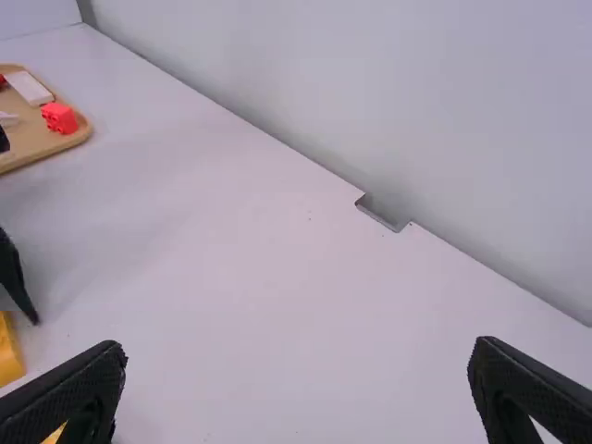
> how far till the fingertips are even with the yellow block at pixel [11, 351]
136 mm
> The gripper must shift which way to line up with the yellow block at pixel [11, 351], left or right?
left
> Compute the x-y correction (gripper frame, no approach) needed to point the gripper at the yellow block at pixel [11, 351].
left: 221 mm / down: 134 mm
